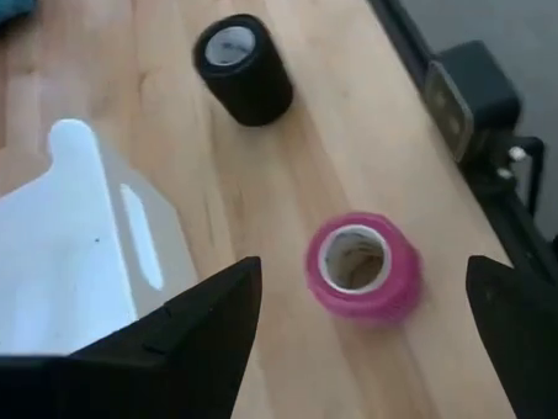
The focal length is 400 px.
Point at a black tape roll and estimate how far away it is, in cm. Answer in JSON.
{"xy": [243, 69], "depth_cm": 22.4}
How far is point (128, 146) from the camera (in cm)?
28.8
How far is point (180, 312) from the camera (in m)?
0.07
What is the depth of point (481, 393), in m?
0.18
